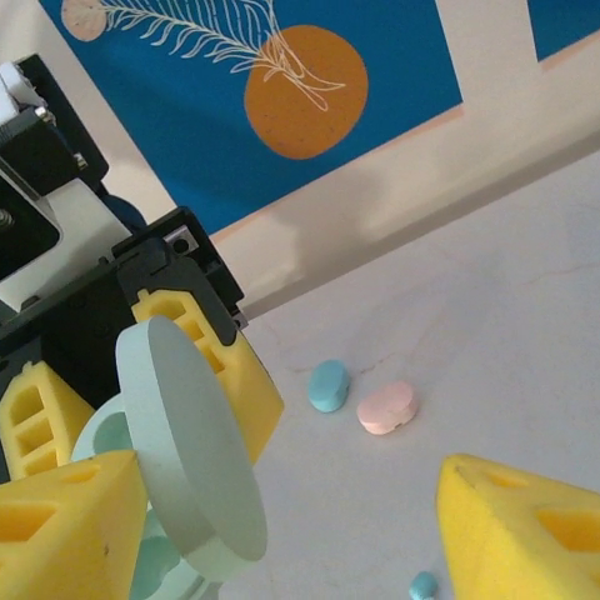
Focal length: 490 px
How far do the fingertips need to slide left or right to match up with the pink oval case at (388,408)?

right 9.5 cm

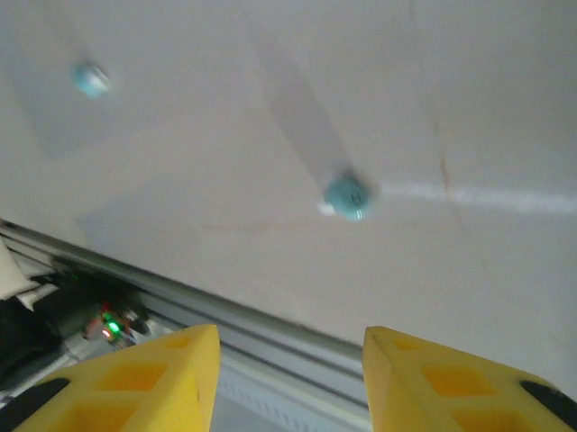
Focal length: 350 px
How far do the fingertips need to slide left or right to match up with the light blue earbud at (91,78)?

left 13.4 cm

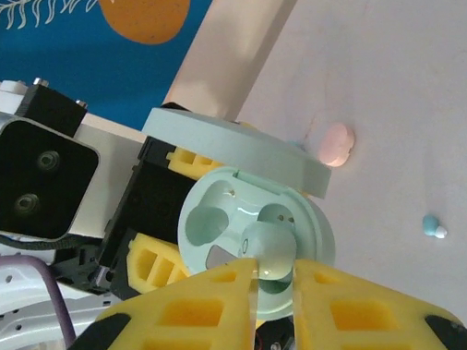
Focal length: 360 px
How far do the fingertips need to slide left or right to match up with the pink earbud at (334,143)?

right 8.4 cm

